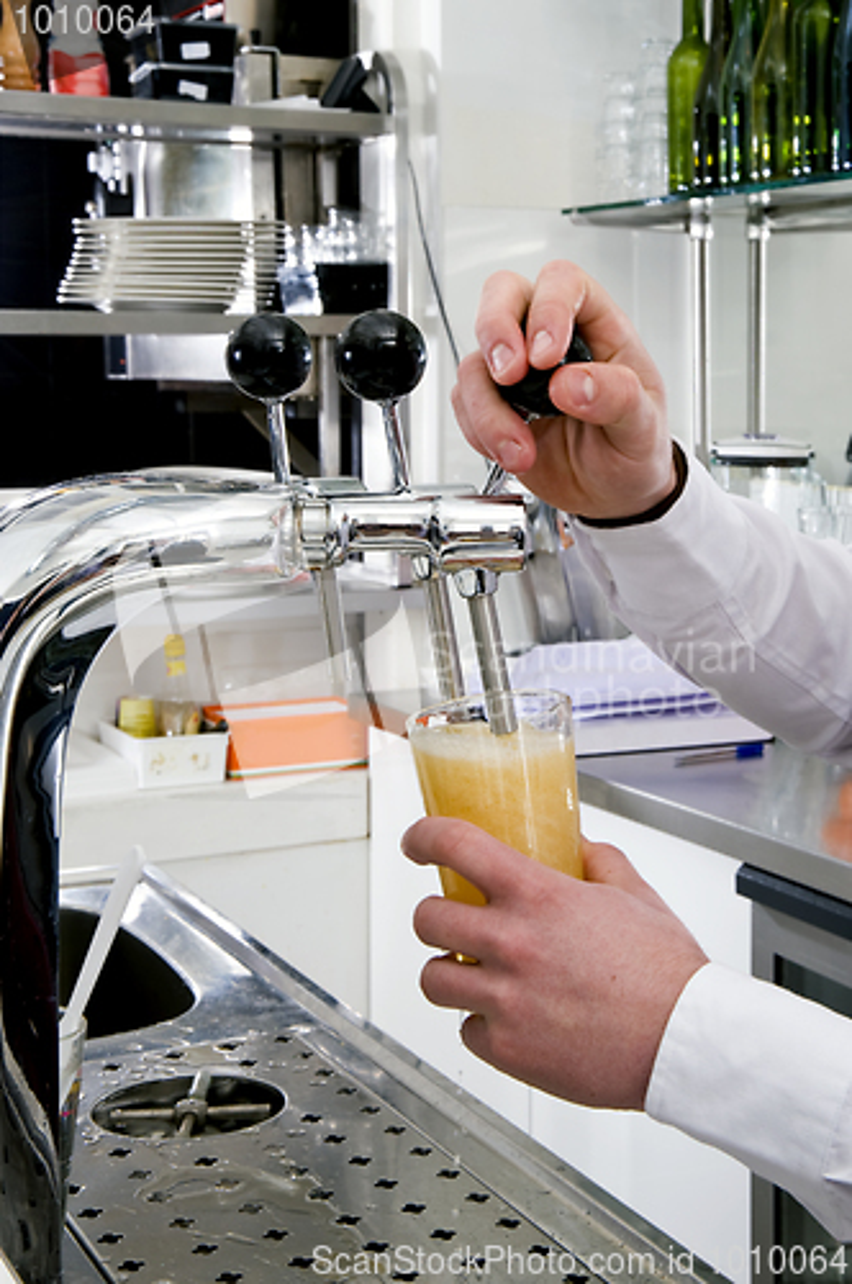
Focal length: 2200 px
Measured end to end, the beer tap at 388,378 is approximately nineteen centimetres.
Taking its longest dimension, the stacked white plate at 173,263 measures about twenty-eight centimetres.
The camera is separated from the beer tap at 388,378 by ninety-five centimetres.
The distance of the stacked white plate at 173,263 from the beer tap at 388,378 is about one hundred ninety-eight centimetres.
